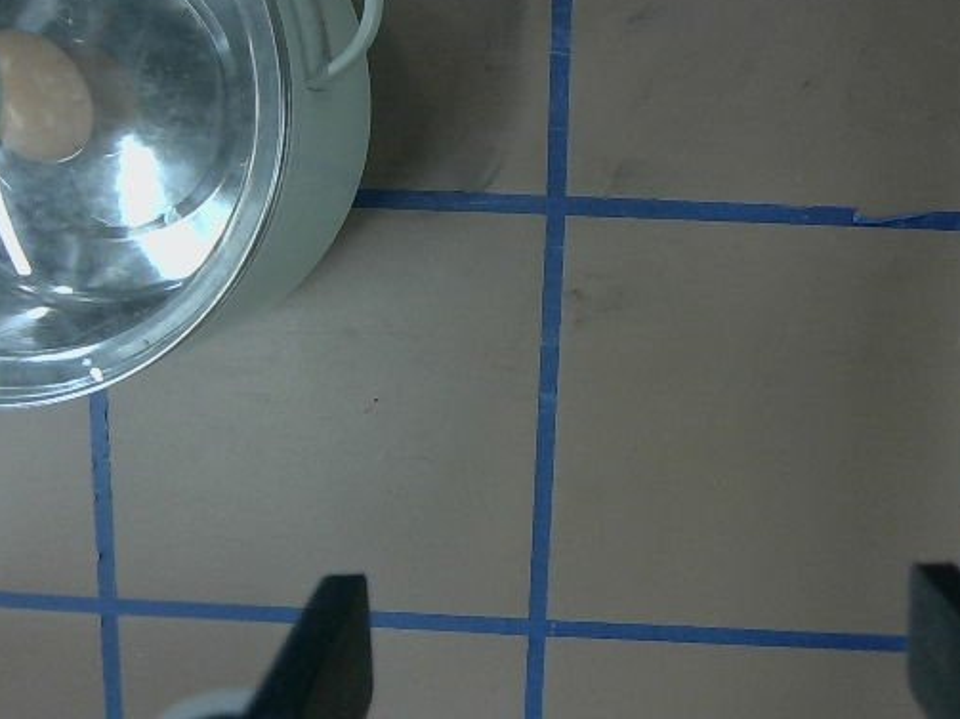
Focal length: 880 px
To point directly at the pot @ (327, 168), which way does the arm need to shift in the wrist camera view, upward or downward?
Up.

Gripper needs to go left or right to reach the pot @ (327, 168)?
Left.

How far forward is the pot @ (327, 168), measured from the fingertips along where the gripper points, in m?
Around 0.219 meters.

